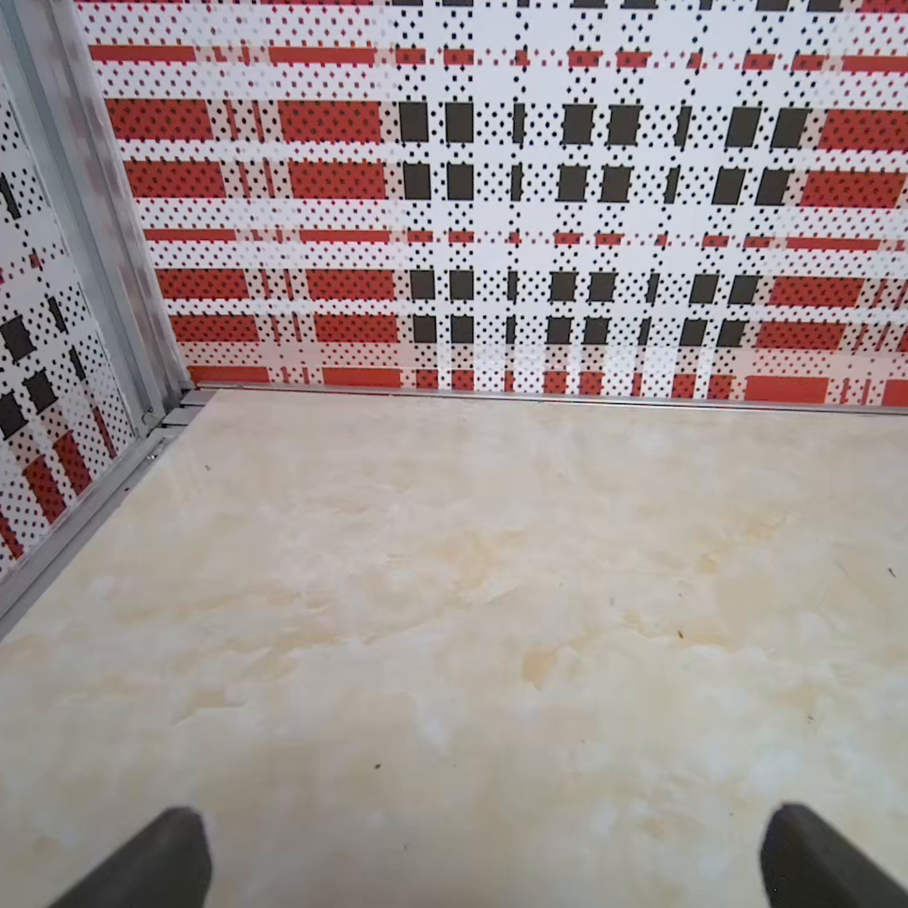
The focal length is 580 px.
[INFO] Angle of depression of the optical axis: 32 deg
